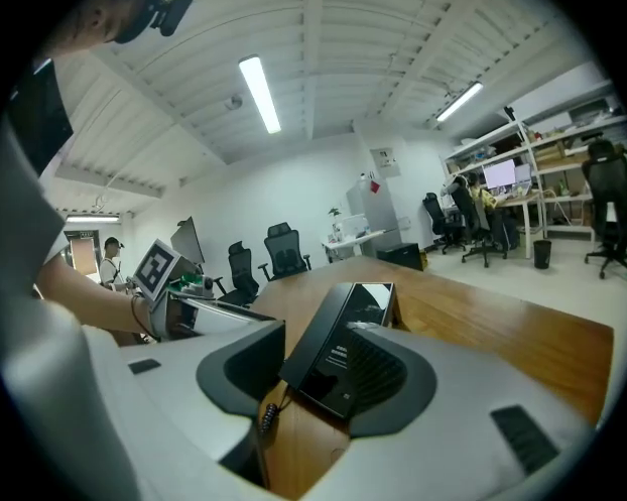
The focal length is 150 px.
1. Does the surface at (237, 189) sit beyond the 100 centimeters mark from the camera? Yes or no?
Yes.
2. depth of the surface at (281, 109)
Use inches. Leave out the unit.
67.9
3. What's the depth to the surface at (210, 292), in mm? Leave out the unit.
188
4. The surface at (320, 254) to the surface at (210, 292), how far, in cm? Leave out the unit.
244.1
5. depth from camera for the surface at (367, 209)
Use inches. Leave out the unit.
79.6
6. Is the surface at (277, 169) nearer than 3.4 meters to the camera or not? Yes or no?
Yes.
